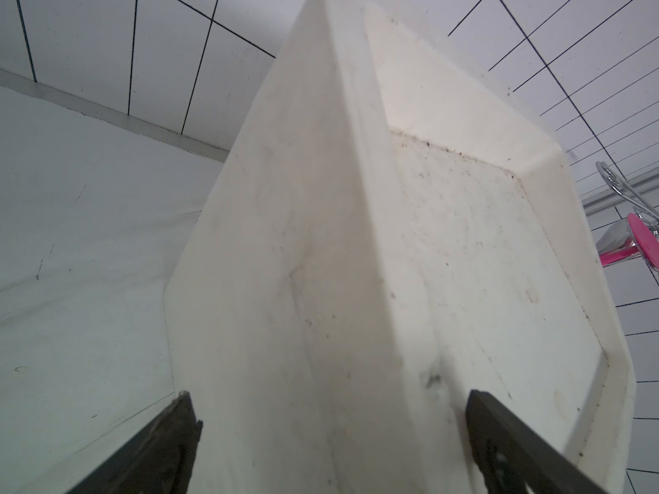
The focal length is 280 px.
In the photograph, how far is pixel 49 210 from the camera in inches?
9.31

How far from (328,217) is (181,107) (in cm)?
33.2

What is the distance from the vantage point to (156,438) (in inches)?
2.79

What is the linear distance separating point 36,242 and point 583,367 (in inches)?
16.96

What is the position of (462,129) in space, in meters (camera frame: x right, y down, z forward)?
(0.085, -0.070, 0.179)

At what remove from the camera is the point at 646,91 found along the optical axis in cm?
38.5

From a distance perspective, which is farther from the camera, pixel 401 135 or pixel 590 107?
pixel 590 107

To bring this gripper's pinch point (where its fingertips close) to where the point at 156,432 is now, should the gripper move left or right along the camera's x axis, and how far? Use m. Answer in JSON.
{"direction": "left", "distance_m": 0.044}

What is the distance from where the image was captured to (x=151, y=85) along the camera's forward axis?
0.299 m

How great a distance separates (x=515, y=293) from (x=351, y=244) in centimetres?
14.9

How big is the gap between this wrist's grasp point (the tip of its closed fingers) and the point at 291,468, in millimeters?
29

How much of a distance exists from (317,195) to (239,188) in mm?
61

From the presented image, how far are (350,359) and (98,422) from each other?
243mm

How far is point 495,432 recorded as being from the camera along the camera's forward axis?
78 mm

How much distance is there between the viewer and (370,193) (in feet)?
0.249

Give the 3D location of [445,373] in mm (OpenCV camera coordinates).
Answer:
(31, 32, 75)

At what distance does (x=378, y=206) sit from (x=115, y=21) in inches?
12.79

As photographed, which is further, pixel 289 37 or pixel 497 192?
pixel 497 192

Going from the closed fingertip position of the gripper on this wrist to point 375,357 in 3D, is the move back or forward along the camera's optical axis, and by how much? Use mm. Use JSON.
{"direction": "back", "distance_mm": 23}

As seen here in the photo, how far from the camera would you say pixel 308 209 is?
0.093 m

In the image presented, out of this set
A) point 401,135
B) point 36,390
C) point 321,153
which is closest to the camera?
point 321,153

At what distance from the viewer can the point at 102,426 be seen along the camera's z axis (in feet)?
0.681

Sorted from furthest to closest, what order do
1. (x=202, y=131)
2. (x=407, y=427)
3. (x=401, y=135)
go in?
(x=202, y=131), (x=401, y=135), (x=407, y=427)

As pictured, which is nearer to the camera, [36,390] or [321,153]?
[321,153]

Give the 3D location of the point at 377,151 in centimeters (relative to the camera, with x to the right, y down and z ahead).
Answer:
(1.4, -2.6, 8.2)

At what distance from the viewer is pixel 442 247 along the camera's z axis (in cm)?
14.8

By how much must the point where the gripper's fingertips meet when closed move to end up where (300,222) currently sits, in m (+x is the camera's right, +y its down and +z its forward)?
(-0.008, -0.058, 0.002)
